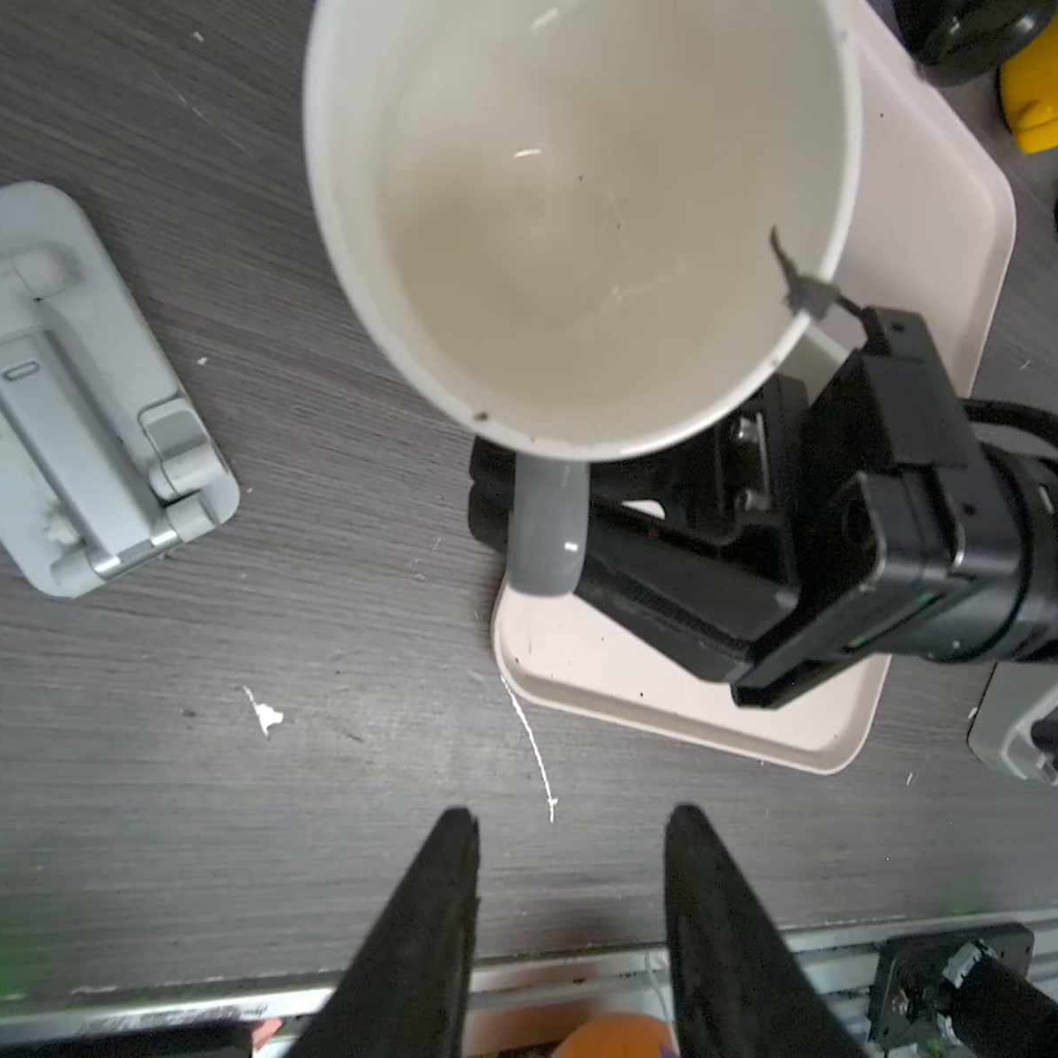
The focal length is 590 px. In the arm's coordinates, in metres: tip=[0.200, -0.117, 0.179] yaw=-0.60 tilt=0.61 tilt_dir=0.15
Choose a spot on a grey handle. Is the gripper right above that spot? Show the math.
Grey handle: pixel (554, 487)
Going straight down, the gripper lands at: (373, 611)
Gap right in the image ≈ 0.009 m
Gap up in the image ≈ 0.053 m
Image right, in the arm's axes = (cos(yaw), sin(yaw)) = (cos(-0.60), sin(-0.60)) = (0.825, -0.565)
Image up, in the arm's axes = (-sin(yaw), cos(yaw)) = (0.565, 0.825)
Move = gap right × image right + gap up × image up = 0.009 × (0.825, -0.565) + 0.053 × (0.565, 0.825) = (0.037, 0.039) m
Goal = tip + move = (0.200, -0.117) + (0.037, 0.039) = (0.237, -0.078) m
Distance to move = √(0.037² + 0.039²) = 0.054 m
Lined up (within 0.02 m)? 0.054 ≥ 0.02, so no
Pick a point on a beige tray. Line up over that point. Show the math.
Beige tray: pixel (929, 244)
Going straight down, the gripper lands at: (373, 611)
Gap right in the image ≈ 0.344 m
Gap up in the image ≈ 0.188 m
Image right, in the arm's axes = (cos(yaw), sin(yaw)) = (cos(-0.60), sin(-0.60)) = (0.825, -0.565)
Image up, in the arm's axes = (-sin(yaw), cos(yaw)) = (0.565, 0.825)
Move = gap right × image right + gap up × image up = 0.344 × (0.825, -0.565) + 0.188 × (0.565, 0.825) = (0.390, -0.039) m
Goal = tip + move = (0.200, -0.117) + (0.390, -0.039) = (0.590, -0.156) m
Distance to move = √(0.390² + (-0.039)²) = 0.392 m
Lined up before the move (within 0.02 m)? 0.392 ≥ 0.02, so no
